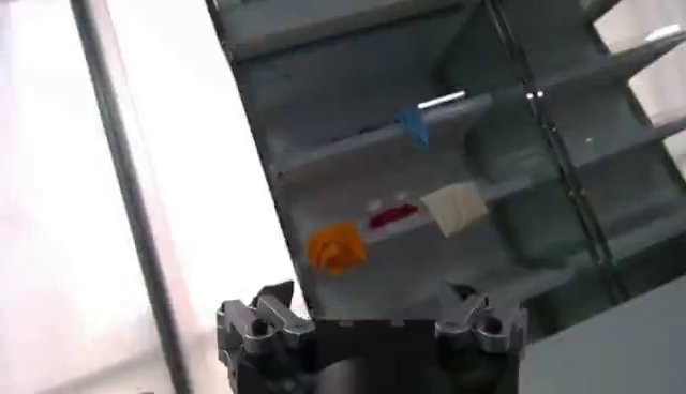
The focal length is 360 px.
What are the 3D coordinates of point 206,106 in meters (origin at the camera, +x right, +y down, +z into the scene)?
(-0.701, -0.483, 1.794)

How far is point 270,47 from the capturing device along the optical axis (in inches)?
49.20

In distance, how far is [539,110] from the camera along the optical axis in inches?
47.03

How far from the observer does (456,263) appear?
156.8 cm

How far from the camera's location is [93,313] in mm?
1633

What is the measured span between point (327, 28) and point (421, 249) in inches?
38.37

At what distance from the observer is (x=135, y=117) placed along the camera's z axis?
177.6 centimetres

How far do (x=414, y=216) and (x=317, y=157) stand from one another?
39.7cm

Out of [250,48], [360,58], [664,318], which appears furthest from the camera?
[360,58]

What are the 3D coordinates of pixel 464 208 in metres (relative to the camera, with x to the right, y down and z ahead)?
(0.420, 0.024, 1.231)

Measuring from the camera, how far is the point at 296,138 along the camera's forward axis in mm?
1635

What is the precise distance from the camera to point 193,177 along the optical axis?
174.3 cm

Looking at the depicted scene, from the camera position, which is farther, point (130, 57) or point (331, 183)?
point (130, 57)

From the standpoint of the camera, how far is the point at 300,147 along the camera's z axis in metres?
1.631

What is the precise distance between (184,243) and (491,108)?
1494 mm

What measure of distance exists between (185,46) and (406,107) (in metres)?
1.195

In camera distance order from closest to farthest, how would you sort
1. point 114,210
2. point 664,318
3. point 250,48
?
point 664,318
point 250,48
point 114,210

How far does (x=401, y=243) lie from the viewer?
155.8 cm

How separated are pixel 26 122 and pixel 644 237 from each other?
2.794 meters

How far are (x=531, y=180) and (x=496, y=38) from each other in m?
0.531

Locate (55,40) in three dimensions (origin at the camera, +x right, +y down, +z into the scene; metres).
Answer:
(-1.495, -0.835, 1.817)

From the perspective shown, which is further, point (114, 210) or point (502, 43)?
point (114, 210)
